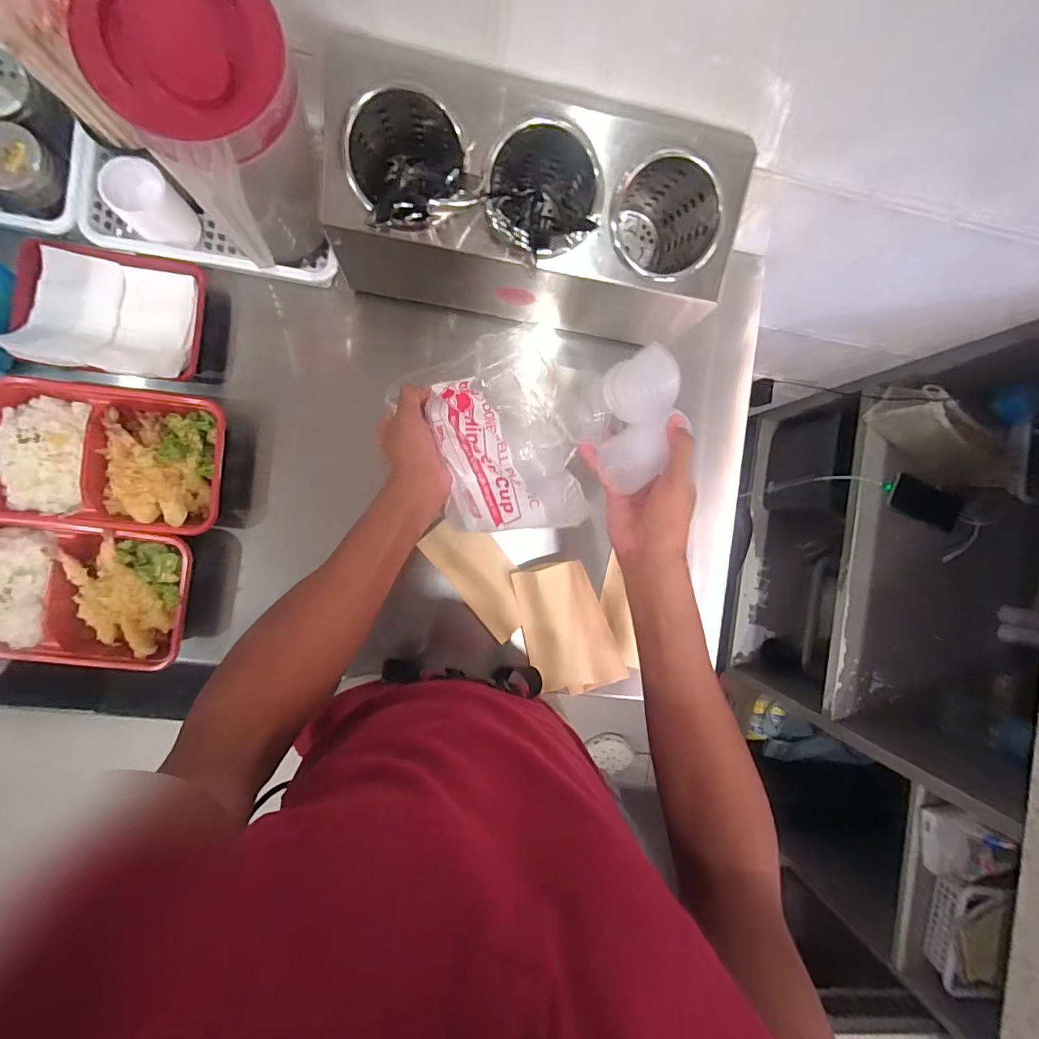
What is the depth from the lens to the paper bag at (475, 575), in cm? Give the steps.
Edge pixels: (433, 527), (519, 628)
Actual size across the line of sight ~ 15.8 cm
Apparent size = sqrt((519 - 433)**2 + (628 - 527)**2) = 133 px
Focal length ~ 490 px
Distance = focal length * actual size / apparent size = 490 * 15.8 / 133 = 58.2 cm
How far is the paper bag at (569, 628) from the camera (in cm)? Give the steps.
Edge pixels: (537, 565), (590, 692)
Actual size across the line of sight ~ 16.6 cm
Apparent size = sqrt((590 - 537)**2 + (692 - 565)**2) = 138 px
Distance = focal length * actual size / apparent size = 490 * 16.6 / 138 = 58.9 cm
